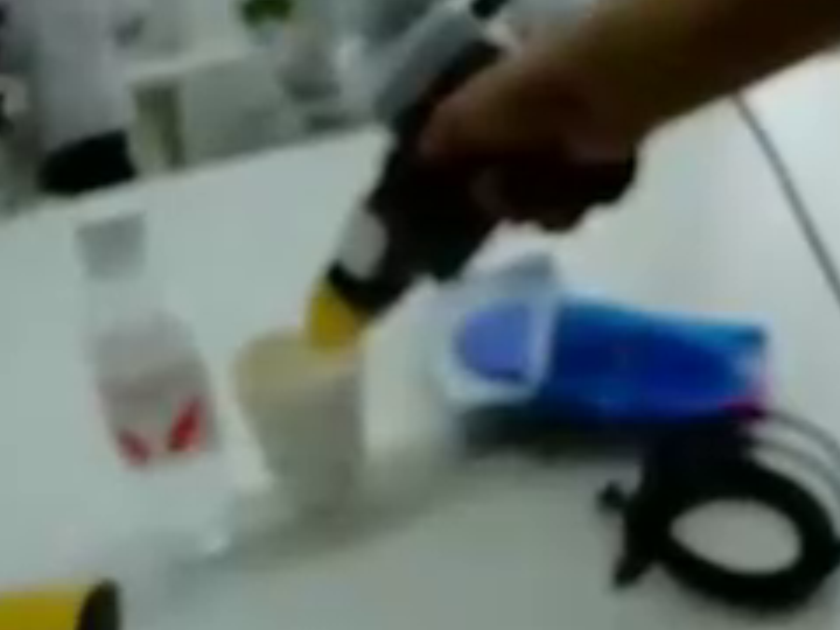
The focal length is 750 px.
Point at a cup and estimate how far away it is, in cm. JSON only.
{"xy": [299, 393], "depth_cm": 33.7}
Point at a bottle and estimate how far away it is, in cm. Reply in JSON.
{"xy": [152, 369], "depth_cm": 29.9}
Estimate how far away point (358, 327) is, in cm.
36.3
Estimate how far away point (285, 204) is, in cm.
89.3
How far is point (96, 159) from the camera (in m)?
2.49
